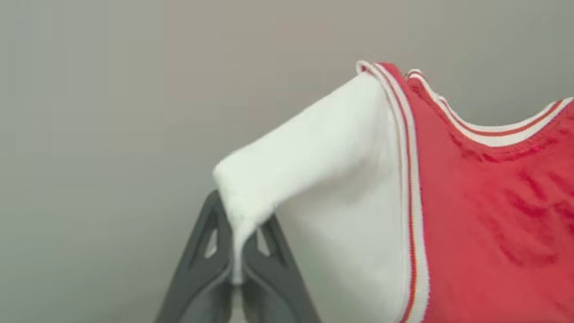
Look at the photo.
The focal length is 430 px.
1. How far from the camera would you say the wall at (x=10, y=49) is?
339 millimeters
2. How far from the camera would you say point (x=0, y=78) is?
347 millimeters
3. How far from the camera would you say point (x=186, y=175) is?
476 millimeters
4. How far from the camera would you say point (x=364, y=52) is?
488 millimeters
